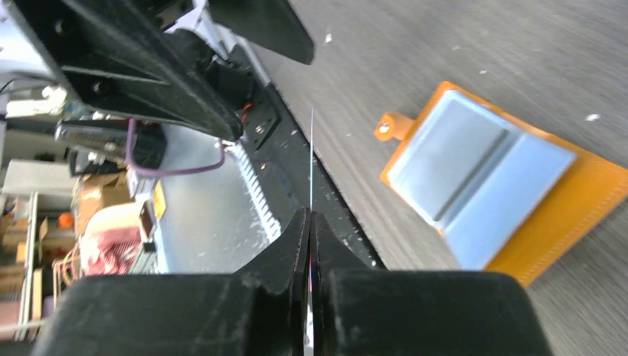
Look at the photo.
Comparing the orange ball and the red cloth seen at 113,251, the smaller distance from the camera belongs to the red cloth.
